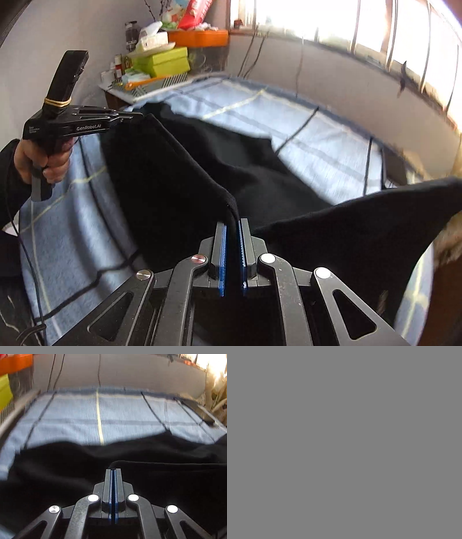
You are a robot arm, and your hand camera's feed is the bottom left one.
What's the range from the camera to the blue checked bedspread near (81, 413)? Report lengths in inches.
12.6
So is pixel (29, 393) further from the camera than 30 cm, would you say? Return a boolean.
true
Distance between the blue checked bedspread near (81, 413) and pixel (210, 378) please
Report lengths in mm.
860
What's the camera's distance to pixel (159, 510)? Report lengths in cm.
7.0
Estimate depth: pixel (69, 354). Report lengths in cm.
46.7
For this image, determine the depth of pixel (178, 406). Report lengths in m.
0.431
